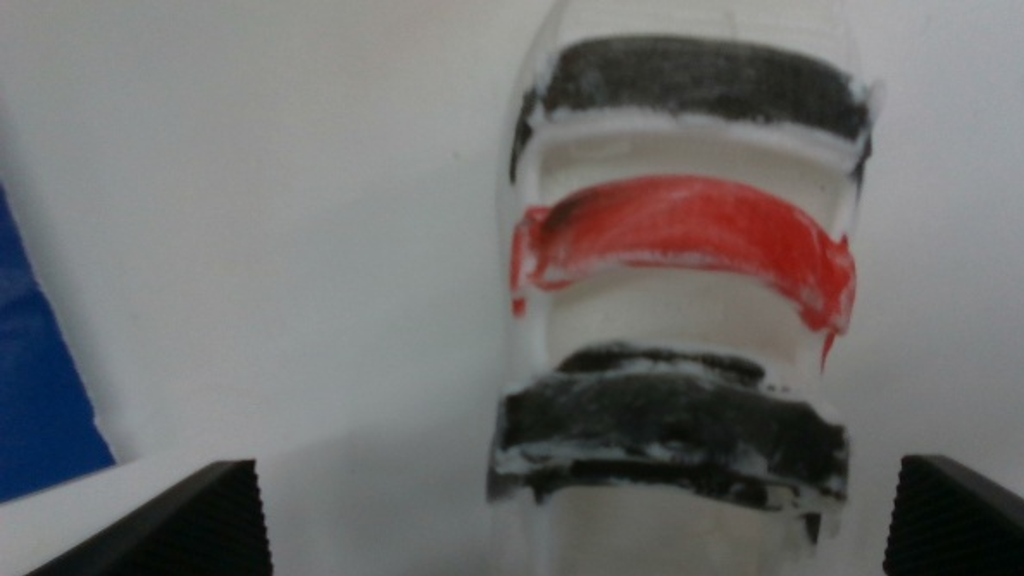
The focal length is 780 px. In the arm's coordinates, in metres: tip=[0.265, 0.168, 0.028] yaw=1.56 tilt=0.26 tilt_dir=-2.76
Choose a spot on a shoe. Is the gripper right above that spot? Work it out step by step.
Shoe: at (681, 328)
Going straight down, the gripper lands at: (595, 516)
Gap right in the image ≈ 0.013 m
Gap up in the image ≈ 0.028 m
Image right, in the arm's axes = (cos(yaw), sin(yaw)) = (cos(1.56), sin(1.56)) = (0.011, 1.000)
Image up, in the arm's axes = (-sin(yaw), cos(yaw)) = (-1.000, 0.011)
Move = gap right × image right + gap up × image up = 0.013 × (0.011, 1.000) + 0.028 × (-1.000, 0.011) = (-0.028, 0.013) m
Goal = tip + move = (0.265, 0.168) + (-0.028, 0.013) = (0.237, 0.181) m
Length of the move = √((-0.028)² + 0.013²) = 0.031 m
Lined up (within 0.02 m)? 0.031 ≥ 0.02, so no
